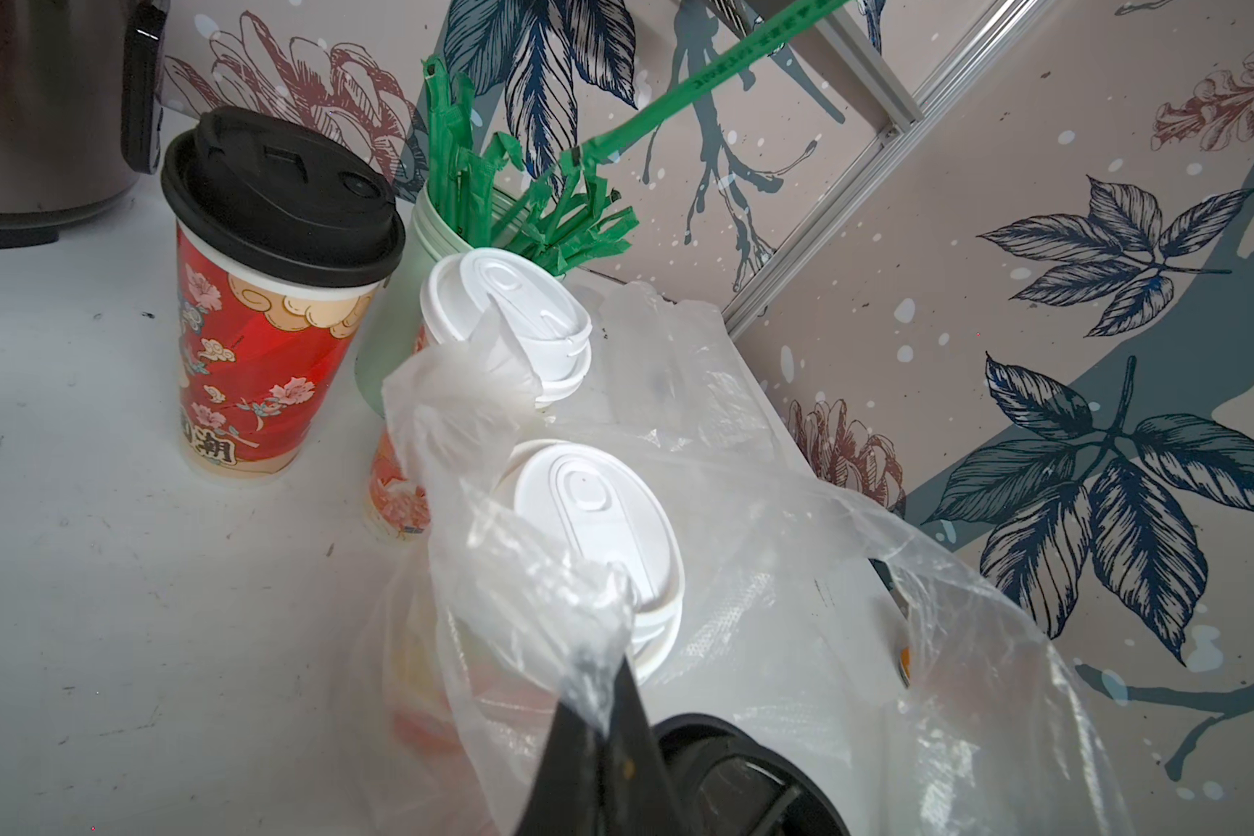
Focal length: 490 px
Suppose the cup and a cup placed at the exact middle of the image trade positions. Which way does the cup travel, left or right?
left
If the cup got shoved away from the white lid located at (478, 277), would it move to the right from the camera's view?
no
